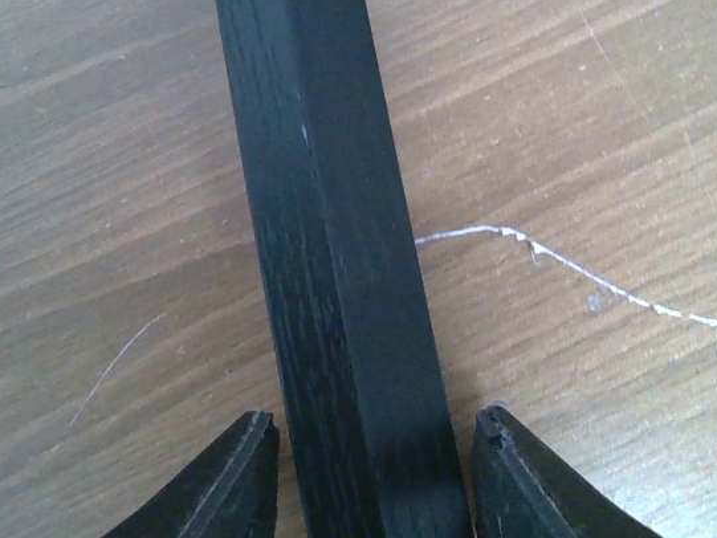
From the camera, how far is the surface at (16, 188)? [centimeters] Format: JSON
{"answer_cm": 10.8}
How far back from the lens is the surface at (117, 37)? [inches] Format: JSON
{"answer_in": 4.3}
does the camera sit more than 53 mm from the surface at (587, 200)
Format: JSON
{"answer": true}
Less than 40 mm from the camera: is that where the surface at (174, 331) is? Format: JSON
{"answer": false}
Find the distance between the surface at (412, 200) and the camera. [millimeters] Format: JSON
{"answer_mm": 102}
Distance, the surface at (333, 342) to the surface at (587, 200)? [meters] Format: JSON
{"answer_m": 0.059}
